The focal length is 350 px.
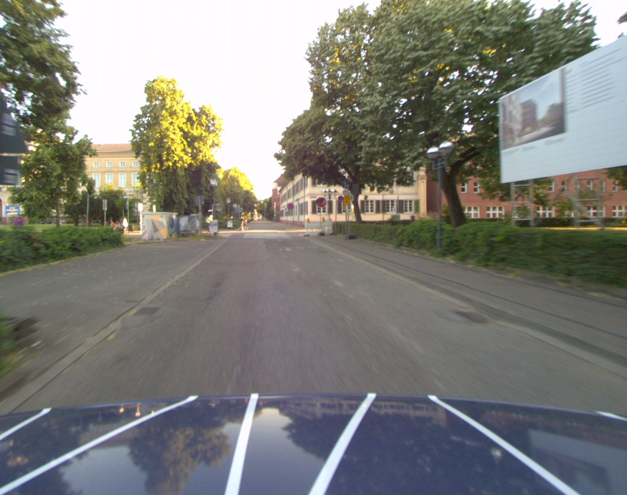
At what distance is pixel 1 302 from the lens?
5875 mm

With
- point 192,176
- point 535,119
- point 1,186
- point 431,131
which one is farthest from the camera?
point 192,176

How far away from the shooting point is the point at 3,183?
3105 millimetres

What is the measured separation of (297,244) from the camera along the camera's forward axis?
817 inches

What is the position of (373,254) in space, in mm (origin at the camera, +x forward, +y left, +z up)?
(14780, -2278, -265)

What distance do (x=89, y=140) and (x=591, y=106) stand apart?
27024 mm

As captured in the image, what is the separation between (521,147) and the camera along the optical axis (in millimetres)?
10720

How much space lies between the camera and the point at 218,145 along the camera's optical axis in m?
47.8

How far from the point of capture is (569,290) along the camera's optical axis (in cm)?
787

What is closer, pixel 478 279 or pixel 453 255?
pixel 478 279

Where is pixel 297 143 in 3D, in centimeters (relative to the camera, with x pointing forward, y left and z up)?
(2123, 113, 650)

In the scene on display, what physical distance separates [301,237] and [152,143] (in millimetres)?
26626

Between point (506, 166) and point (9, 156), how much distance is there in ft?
39.8

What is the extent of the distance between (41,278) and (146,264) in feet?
11.8

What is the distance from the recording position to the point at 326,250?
1787 cm

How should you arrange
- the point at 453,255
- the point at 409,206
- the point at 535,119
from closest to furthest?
the point at 535,119 < the point at 453,255 < the point at 409,206

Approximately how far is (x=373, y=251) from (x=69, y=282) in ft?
39.1

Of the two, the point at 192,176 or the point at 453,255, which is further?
the point at 192,176

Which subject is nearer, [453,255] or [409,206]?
[453,255]

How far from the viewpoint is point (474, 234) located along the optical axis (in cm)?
1085

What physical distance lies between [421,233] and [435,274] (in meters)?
3.85

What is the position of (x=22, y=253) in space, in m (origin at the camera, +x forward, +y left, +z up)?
(8.85, 8.49, -0.23)

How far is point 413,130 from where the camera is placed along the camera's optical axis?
16.8 m
